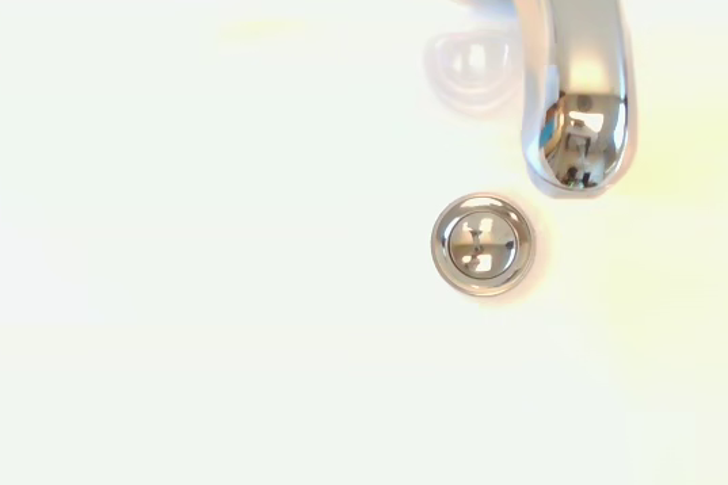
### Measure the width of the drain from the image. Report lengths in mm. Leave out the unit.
58

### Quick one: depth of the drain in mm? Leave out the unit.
462

